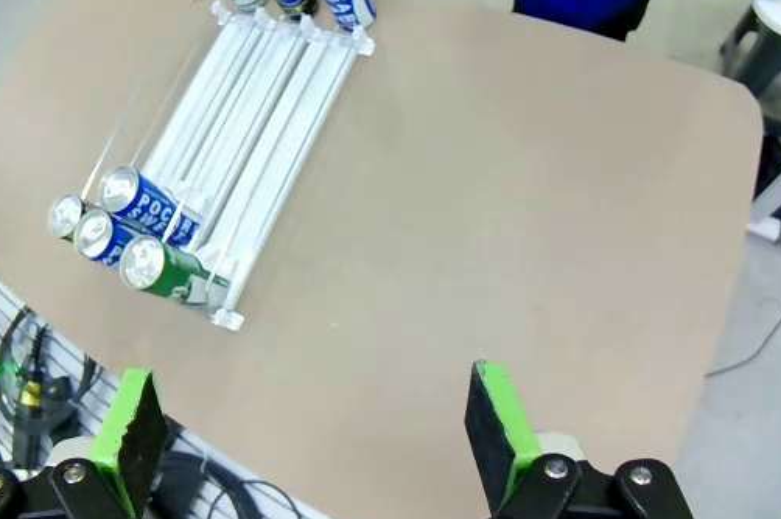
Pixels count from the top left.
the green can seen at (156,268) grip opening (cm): 4.5
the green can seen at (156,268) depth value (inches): 19.8
